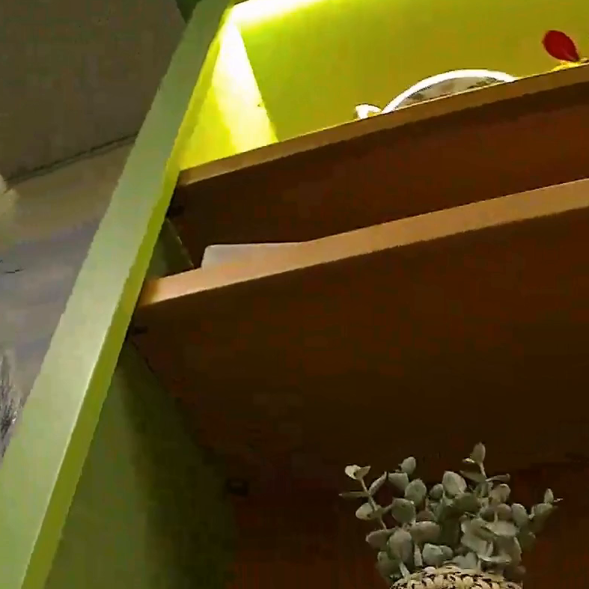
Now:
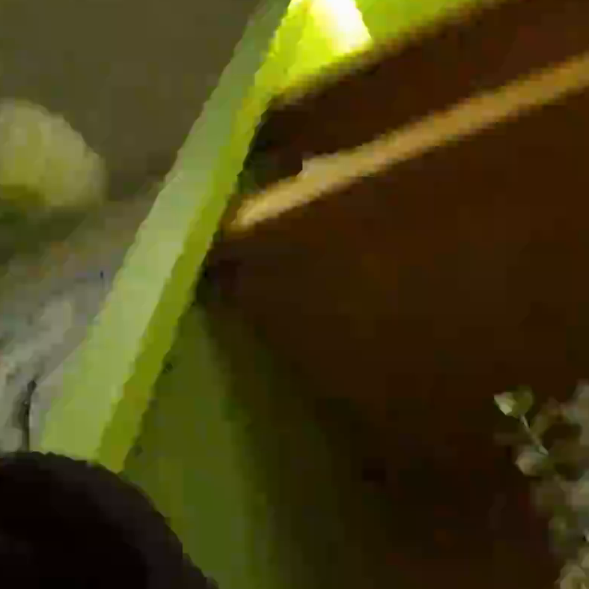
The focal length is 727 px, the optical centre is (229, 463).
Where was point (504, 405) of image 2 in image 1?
[350, 472]
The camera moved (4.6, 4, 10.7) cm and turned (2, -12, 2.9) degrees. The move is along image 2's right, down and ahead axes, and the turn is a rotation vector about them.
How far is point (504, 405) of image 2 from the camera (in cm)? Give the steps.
Match in image 1: (350, 472)
Lens distortion: small
With the camera's turn undone = (350, 472) rotated by (-2, 12, -2.9) degrees = (516, 488)
Disparity in y = 488 − 405 = 83 px
Pixels from centre = 488 − 463 = 25 px
Depth = (focal length × move down − pixels from centre × move ahead) / disparity = (727 × 4 − 25 × 10.7) / 83 = (2908 − 267.5) / 83 = 2640.5 / 83 = 31.8 cm
